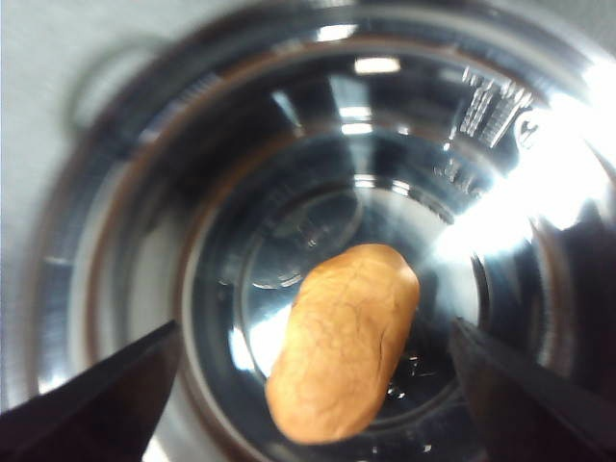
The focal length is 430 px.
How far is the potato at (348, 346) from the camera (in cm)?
17.1
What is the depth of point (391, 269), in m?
0.178
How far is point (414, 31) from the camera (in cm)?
16.8
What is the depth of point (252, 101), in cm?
19.9
